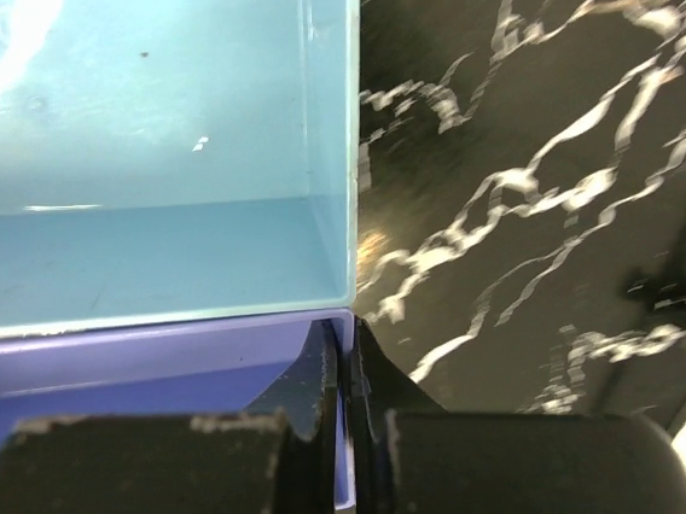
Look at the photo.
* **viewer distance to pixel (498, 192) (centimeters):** 19
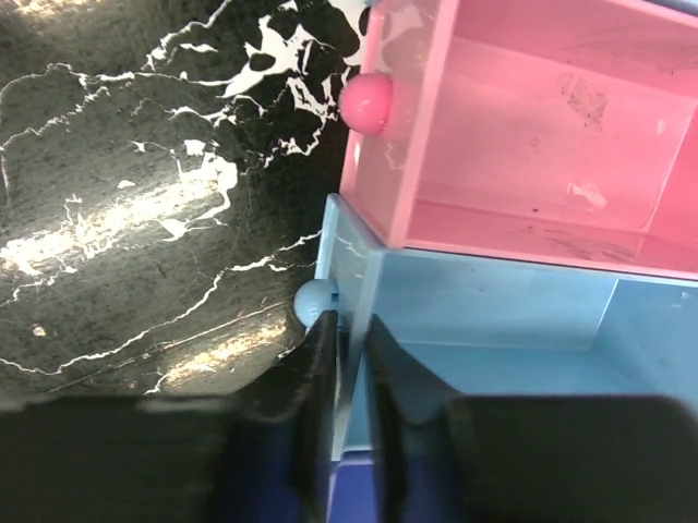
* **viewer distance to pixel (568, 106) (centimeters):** 19
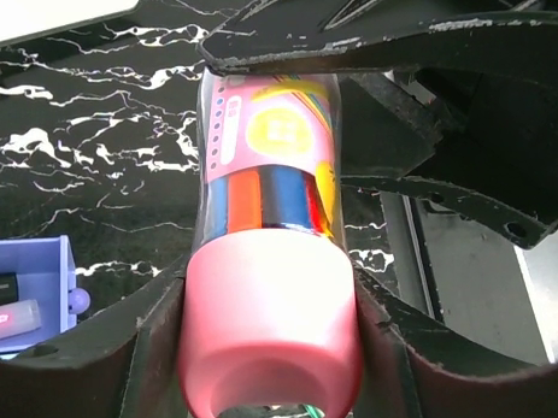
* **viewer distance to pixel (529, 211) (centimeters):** 17
